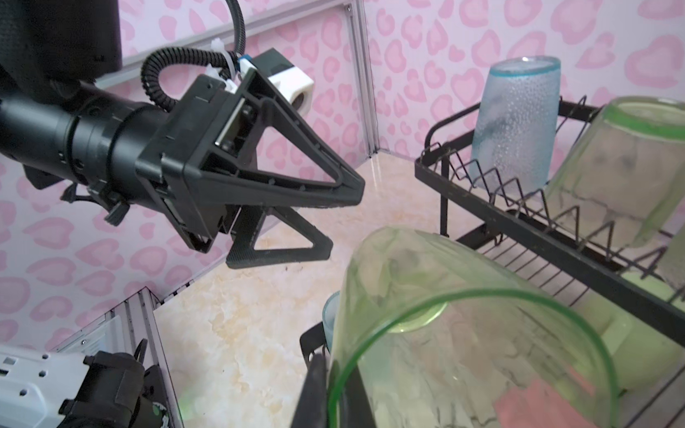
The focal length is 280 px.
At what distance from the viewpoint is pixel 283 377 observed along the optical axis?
0.416 metres

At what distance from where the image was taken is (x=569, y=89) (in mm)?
486

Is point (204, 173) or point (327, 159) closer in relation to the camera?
point (204, 173)

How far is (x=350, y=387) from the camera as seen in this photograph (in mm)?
75

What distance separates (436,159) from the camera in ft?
1.065

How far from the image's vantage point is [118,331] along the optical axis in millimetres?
534

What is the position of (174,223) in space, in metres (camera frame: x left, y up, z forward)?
(0.100, -0.005, 0.159)

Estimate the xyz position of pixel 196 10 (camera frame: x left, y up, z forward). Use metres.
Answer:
(0.274, 0.358, 0.504)

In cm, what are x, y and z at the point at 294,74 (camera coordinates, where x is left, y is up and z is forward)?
(3.8, 10.0, 21.0)

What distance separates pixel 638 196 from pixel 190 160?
0.298 metres

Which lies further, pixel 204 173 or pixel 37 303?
pixel 37 303

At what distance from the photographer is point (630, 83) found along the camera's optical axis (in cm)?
43.0

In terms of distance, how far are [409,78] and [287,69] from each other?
58.4cm

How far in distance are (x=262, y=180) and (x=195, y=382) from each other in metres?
0.457

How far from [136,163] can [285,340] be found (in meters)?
0.407

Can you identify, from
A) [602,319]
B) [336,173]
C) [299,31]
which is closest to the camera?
[336,173]

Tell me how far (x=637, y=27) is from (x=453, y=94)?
286 mm

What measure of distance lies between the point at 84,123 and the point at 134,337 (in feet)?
1.739

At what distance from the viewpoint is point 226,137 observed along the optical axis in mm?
122

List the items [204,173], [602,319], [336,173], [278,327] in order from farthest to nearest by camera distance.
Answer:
[278,327] → [602,319] → [336,173] → [204,173]

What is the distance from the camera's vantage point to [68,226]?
49.1 centimetres

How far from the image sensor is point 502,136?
286mm

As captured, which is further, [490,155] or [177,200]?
[490,155]
